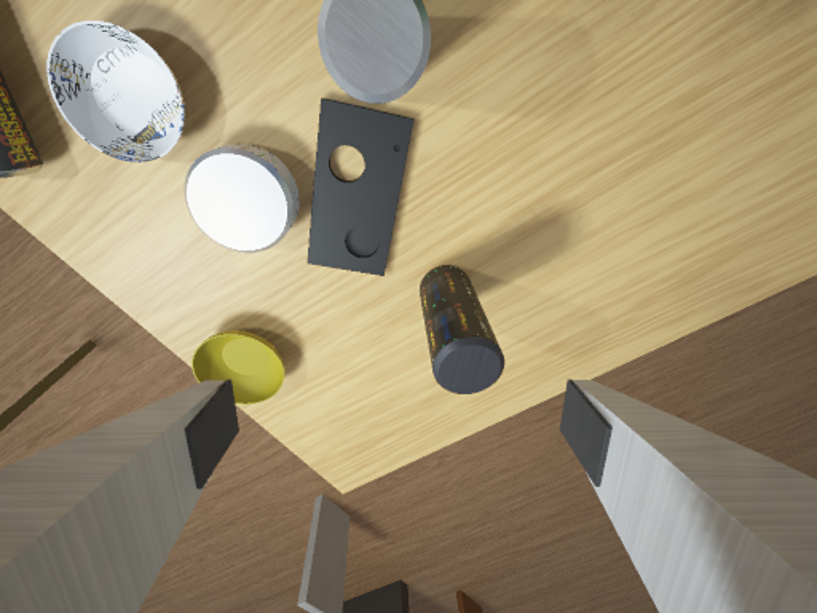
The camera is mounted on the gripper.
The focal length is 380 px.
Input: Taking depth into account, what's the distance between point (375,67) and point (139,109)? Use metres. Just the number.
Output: 0.22
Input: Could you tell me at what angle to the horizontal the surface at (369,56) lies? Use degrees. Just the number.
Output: 0
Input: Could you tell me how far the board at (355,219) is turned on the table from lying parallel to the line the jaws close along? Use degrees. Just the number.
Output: 79
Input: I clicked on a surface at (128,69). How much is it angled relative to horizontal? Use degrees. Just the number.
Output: 0
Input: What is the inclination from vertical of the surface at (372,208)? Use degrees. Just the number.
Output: 90
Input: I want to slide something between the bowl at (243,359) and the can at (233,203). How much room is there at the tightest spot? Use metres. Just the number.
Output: 0.09
